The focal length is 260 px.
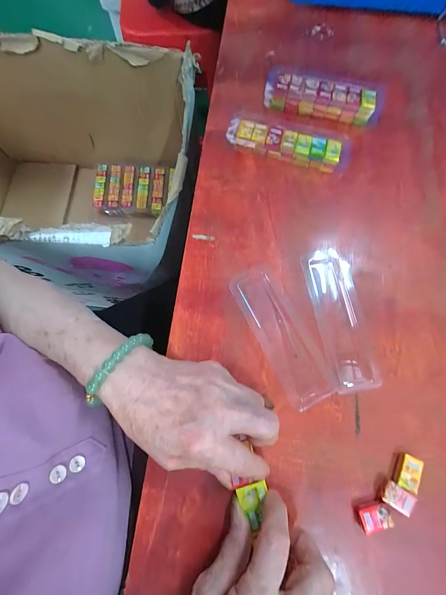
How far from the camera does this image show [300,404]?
234 millimetres

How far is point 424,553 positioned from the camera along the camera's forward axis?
0.684ft

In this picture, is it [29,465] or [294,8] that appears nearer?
[29,465]

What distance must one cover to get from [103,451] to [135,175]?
64.2 cm

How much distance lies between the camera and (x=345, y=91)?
30.7cm

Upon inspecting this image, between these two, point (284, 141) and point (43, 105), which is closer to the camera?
point (284, 141)

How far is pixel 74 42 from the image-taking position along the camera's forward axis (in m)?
0.449

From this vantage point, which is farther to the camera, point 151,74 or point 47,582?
point 151,74

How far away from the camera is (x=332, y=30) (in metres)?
0.368

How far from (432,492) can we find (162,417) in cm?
23.5

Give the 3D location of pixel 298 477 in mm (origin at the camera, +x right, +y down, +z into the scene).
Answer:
(65, 156, 227)

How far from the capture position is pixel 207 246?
0.924 feet

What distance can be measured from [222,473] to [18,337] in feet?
0.690

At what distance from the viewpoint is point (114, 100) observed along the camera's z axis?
55.9cm

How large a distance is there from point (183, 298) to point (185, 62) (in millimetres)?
417

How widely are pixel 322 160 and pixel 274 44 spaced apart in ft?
0.686

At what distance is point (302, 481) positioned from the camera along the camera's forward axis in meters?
0.227

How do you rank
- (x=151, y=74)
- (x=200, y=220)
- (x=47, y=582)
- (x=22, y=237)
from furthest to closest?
(x=151, y=74) → (x=22, y=237) → (x=200, y=220) → (x=47, y=582)

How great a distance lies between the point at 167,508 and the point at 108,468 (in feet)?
0.212

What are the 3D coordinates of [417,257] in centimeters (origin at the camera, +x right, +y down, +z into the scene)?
(20.9, -4.3, 28.1)

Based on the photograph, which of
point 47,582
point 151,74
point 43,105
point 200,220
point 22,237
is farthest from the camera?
point 43,105

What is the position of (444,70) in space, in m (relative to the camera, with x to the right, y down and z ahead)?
(0.299, -0.307, 0.353)

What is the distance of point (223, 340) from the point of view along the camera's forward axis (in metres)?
0.254
